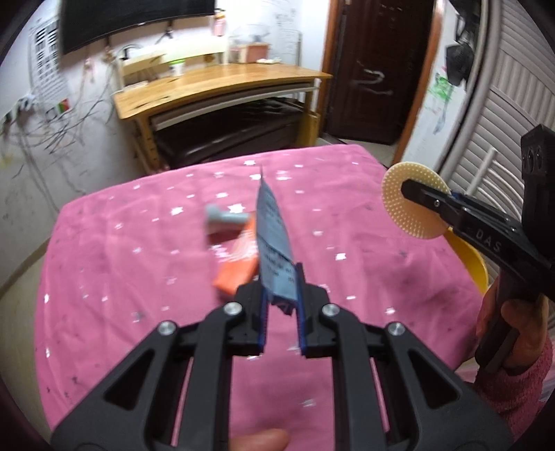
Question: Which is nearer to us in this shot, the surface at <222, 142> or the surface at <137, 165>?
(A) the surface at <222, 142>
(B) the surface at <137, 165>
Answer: A

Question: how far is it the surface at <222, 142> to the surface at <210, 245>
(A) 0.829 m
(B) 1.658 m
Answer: A

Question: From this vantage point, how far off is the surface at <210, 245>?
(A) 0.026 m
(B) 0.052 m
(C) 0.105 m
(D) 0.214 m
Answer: D

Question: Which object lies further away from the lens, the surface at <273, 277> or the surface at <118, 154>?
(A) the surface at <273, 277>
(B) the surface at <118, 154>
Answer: B

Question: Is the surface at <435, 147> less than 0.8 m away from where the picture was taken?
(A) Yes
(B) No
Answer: B

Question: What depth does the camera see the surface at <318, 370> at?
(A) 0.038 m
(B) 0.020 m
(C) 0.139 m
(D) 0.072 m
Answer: C

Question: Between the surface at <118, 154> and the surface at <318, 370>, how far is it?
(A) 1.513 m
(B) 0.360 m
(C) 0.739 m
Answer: A

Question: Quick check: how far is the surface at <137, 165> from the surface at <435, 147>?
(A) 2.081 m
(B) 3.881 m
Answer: A

